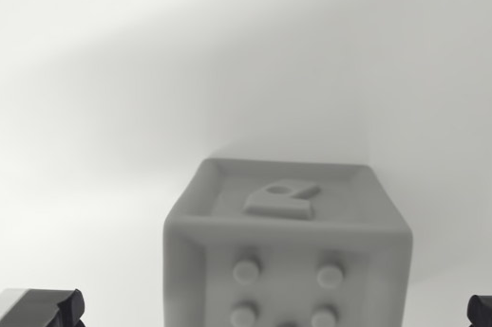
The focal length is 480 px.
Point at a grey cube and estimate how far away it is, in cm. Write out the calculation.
Position in the image: (289, 291)
Endpoints: (163, 280), (407, 280)
Size in the image = 407 - 163 = 244 px
Physical size ≈ 5.6 cm
Distance = focal length * physical size / size in the image = 480 * 5.6 / 244 = 11.0 cm
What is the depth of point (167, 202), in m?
0.159
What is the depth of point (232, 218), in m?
0.109
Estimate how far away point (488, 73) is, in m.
0.146
